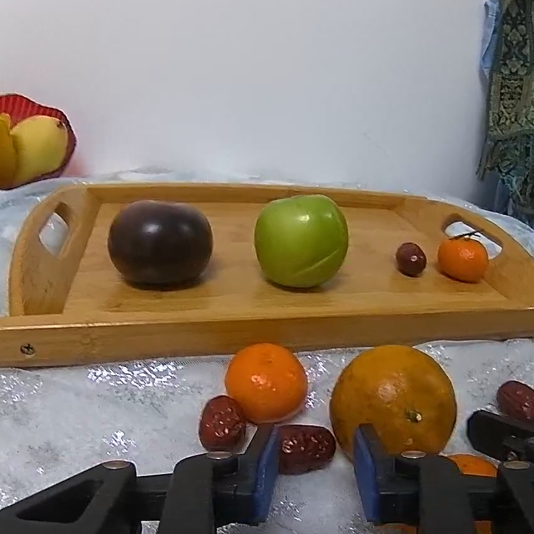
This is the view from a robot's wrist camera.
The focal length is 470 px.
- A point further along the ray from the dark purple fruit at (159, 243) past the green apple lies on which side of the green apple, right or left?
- Right
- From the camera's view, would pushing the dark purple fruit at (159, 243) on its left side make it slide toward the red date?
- Yes
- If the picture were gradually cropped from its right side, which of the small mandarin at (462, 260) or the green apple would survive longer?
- The green apple
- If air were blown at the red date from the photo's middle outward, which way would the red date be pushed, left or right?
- Right
